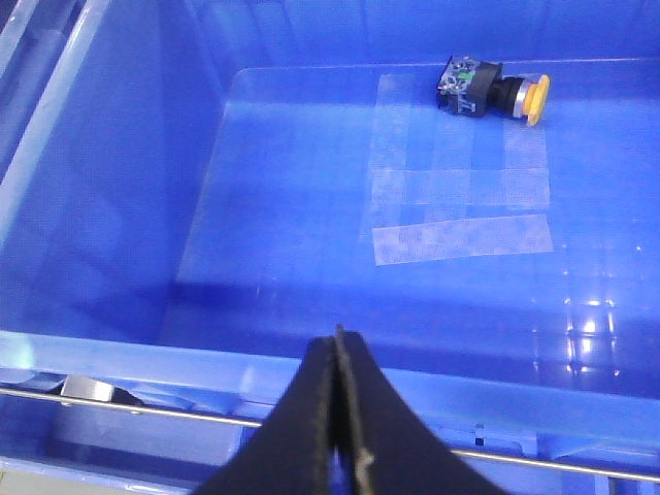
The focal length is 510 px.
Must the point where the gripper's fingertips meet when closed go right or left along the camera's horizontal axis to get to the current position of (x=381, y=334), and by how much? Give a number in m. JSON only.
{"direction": "right", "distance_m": 0.035}

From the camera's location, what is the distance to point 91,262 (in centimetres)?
30.0

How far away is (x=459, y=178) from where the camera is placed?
0.398 metres

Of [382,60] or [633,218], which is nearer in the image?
[633,218]

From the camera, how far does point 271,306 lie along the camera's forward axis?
0.381 metres

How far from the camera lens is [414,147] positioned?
0.416m

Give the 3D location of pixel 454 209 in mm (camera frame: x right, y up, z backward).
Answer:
(97, 20, -388)

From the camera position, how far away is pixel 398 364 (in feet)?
1.140

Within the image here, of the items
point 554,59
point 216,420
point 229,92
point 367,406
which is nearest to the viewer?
point 367,406

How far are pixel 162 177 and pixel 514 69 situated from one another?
29.8 cm

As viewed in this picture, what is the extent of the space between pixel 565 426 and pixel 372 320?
0.205 meters

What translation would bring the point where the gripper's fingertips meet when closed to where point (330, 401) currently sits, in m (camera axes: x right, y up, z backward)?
(-0.002, 0.004, 0.029)

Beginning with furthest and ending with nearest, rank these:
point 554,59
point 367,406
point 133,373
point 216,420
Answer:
point 554,59 → point 216,420 → point 133,373 → point 367,406

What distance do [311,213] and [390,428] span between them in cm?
33.8

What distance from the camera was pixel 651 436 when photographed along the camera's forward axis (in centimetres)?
15.9

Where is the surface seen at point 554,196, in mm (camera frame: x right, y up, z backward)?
(168, 29, -379)

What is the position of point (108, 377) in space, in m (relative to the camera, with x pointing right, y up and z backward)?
(-0.087, -0.057, -0.204)

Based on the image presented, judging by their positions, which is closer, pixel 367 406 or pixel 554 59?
pixel 367 406

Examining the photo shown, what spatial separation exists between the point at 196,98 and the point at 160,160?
0.075 metres

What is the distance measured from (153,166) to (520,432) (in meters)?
0.288

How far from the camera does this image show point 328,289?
0.382 metres

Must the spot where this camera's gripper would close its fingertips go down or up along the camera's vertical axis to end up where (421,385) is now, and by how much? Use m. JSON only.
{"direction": "down", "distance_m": 0.021}

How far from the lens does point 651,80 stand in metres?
0.402

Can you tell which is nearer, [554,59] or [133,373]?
[133,373]

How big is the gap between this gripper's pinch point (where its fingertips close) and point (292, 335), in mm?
257

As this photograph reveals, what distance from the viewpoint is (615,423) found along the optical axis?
16.4 centimetres

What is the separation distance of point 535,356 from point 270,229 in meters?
0.213
